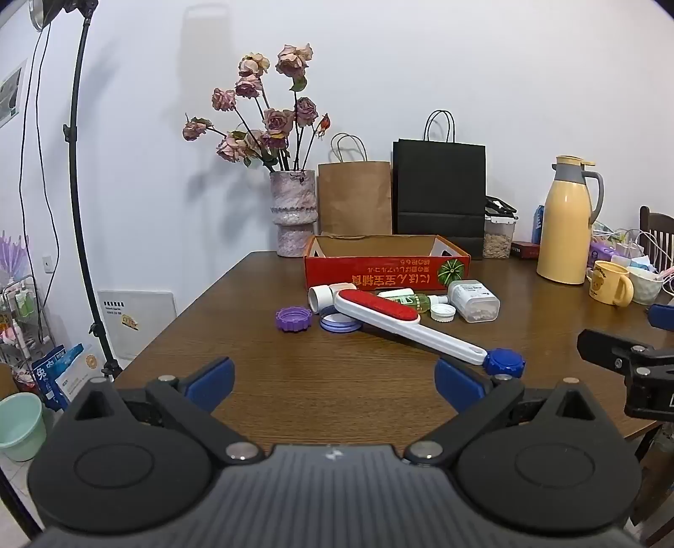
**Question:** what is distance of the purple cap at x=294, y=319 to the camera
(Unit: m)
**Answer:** 0.461 m.

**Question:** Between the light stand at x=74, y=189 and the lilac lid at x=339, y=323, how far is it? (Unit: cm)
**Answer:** 79.5 cm.

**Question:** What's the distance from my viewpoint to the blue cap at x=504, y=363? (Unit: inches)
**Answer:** 13.0 in.

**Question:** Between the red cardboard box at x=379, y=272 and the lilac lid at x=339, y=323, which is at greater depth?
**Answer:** The red cardboard box.

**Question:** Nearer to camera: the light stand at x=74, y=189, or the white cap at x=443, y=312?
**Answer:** The white cap.

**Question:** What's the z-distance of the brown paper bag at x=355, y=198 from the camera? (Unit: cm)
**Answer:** 86.5 cm.

